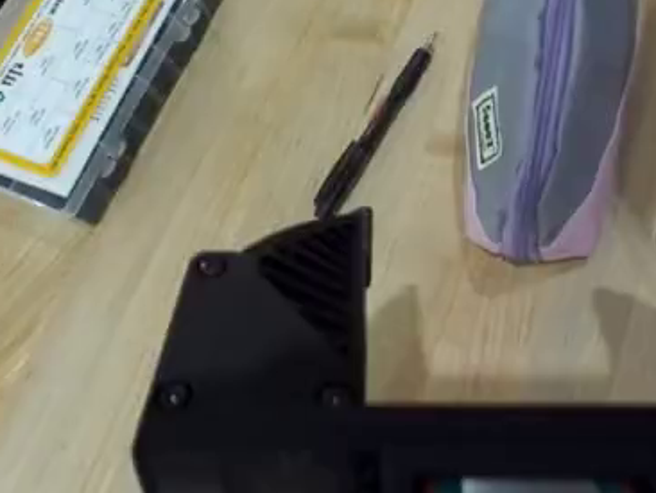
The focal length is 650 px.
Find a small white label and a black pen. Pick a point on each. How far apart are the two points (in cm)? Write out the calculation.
Small white label: pixel (486, 115), depth: about 32.1 cm
Black pen: pixel (353, 160), depth: about 39.7 cm
Gap across the image: about 7.0 cm
Depth gap = 39.7 - 32.1 = 7.6 cm
Straight-line distance = sqrt(gap across the image^2 + depth gap^2) = sqrt(7.0^2 + 7.6^2) = 10.3 cm
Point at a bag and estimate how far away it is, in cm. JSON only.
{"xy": [558, 17], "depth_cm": 30.7}
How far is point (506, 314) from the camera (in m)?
0.355
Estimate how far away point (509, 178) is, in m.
0.312
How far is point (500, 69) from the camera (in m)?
0.318
